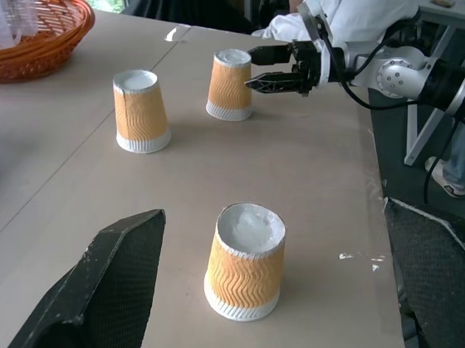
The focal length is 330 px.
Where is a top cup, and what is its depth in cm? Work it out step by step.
Pixel: (229, 94)
Edges: (228, 49), (228, 120)
Size in the image = 120 - 49 = 71 px
Actual size: about 9.4 cm
Depth = focal length * actual size / size in the image = 330 * 9.4 / 71 = 43.7 cm
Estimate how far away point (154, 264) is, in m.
0.091
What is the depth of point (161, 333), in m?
0.265
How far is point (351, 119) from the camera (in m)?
0.501
